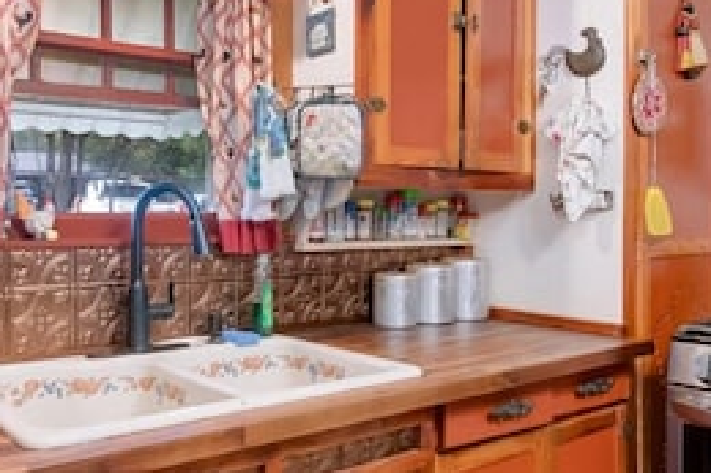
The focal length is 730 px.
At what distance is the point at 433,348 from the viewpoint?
203cm

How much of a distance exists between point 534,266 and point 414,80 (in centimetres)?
79

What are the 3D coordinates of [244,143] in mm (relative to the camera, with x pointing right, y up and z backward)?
(-329, 266, -2045)

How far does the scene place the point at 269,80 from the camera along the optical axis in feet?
6.86

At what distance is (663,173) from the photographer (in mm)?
2351

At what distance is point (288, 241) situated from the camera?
220 cm

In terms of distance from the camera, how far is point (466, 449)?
1772 mm

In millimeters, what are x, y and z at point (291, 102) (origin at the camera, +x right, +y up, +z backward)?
(-198, 384, -2067)

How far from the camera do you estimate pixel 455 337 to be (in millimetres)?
2205

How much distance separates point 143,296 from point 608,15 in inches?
62.9

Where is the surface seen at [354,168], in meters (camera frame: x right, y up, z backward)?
(-0.02, 0.18, -1.94)

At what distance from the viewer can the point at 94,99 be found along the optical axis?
1.92 meters

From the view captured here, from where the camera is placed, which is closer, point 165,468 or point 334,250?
point 165,468

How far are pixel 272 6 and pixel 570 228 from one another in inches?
45.5

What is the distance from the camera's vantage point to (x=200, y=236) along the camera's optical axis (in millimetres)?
1767

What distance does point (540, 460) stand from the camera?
1.98 m

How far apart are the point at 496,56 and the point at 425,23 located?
320mm

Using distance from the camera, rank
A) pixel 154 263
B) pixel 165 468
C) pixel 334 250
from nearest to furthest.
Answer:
pixel 165 468, pixel 154 263, pixel 334 250

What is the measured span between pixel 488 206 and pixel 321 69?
34.9 inches

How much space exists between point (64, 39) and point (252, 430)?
118 cm

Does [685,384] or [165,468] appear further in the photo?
[685,384]

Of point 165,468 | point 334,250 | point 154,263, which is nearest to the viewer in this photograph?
point 165,468
